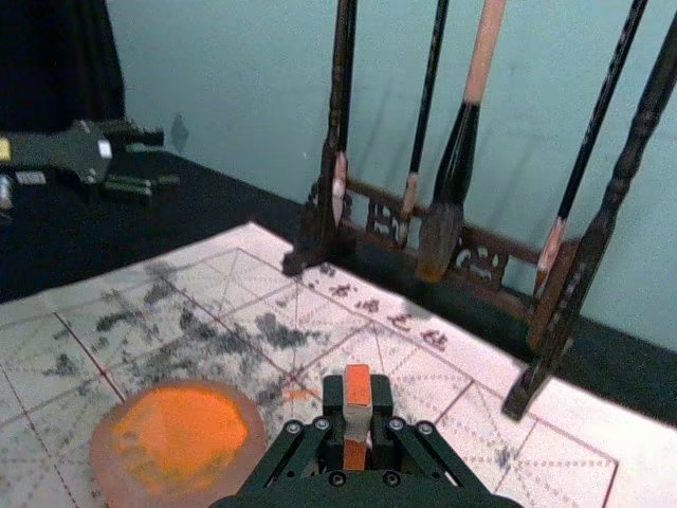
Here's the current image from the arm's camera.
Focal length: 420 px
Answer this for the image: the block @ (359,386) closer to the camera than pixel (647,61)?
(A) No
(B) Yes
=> (B)
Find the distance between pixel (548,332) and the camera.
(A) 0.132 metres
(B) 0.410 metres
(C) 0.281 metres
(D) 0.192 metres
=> (C)
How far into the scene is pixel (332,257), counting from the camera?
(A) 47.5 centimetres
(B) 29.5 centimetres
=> (A)
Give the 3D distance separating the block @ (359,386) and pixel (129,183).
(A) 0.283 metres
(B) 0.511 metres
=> (A)
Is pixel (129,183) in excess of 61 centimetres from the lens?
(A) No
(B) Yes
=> (A)
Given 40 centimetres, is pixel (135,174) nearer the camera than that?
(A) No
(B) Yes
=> (A)
